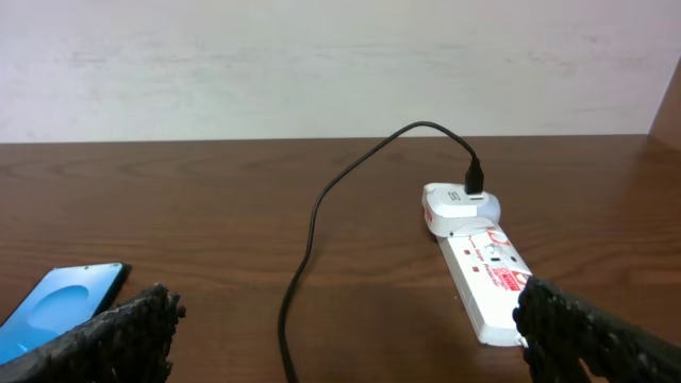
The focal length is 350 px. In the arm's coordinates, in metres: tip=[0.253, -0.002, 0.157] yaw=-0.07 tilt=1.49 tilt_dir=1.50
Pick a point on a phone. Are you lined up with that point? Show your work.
Phone: pixel (75, 293)
Where the gripper would land if it went straight down: below the image
Gap right in the image ≈ -0.242 m
Gap up in the image ≈ 0.157 m
Image right, in the arm's axes = (cos(yaw), sin(yaw)) = (cos(-0.07), sin(-0.07)) = (0.998, -0.070)
Image up, in the arm's axes = (-sin(yaw), cos(yaw)) = (0.070, 0.998)
Move = gap right × image right + gap up × image up = -0.242 × (0.998, -0.070) + 0.157 × (0.070, 0.998) = (-0.231, 0.174) m
New position = tip + move = (0.253, -0.002) + (-0.231, 0.174) = (0.022, 0.172) m
Length of the move = √((-0.231)² + 0.174²) = 0.289 m
Lined up (within 0.02 m)? 0.289 ≥ 0.02, so no
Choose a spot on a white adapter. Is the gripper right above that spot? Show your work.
White adapter: pixel (491, 271)
Where the gripper would land if it went straight down: below the image
Gap right in the image ≈ 0.130 m
Gap up in the image ≈ 0.161 m
Image right, in the arm's axes = (cos(yaw), sin(yaw)) = (cos(-0.07), sin(-0.07)) = (0.998, -0.070)
Image up, in the arm's axes = (-sin(yaw), cos(yaw)) = (0.070, 0.998)
Move = gap right × image right + gap up × image up = 0.130 × (0.998, -0.070) + 0.161 × (0.070, 0.998) = (0.141, 0.152) m
New position = tip + move = (0.253, -0.002) + (0.141, 0.152) = (0.394, 0.150) m
Length of the move = √(0.141² + 0.152²) = 0.207 m
Lined up (within 0.02 m)? 0.207 ≥ 0.02, so no
